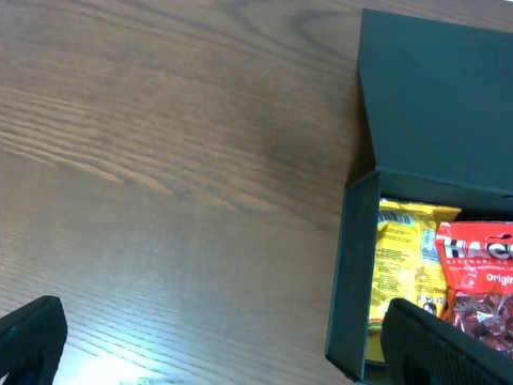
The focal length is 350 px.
How far sideways must you move the gripper to be aligned with the box seen at [466, 153]? [centimeters] -> right: 23.8
Please say if the yellow packet seen at [406, 272] is on the left or right of the tool. -> right
Could you estimate how far the box seen at [466, 153] is from the camera? [centimeters] Just the number. -> 33.4
Compute the distance along the gripper's forward axis from the finger tips to the yellow packet seen at [406, 272]. [centimeters] Just the number. -> 19.5
